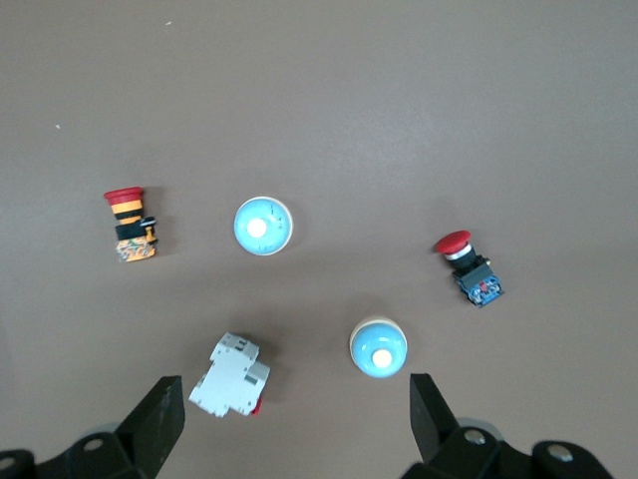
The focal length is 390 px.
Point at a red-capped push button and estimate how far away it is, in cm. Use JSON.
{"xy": [457, 239], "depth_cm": 39.9}
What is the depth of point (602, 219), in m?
0.42
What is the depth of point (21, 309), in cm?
44.9
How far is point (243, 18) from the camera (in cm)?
40.7
